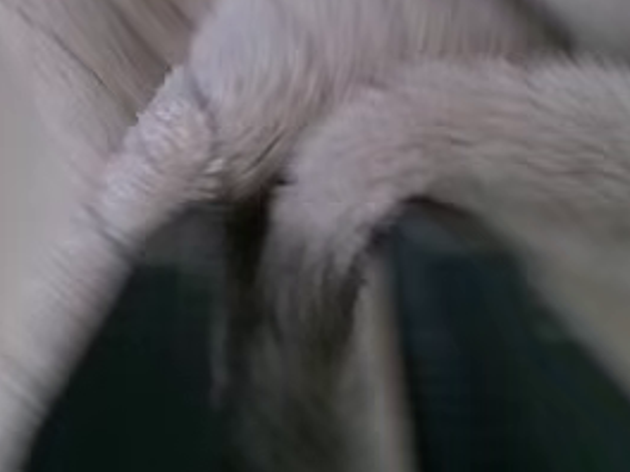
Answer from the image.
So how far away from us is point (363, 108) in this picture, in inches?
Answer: 3.7
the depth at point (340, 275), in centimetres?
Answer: 8.9
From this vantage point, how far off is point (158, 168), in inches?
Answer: 3.7
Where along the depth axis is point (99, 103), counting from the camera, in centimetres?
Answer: 12.1
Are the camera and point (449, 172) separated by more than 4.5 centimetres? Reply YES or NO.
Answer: YES
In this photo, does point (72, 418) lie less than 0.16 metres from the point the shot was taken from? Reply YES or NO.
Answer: YES
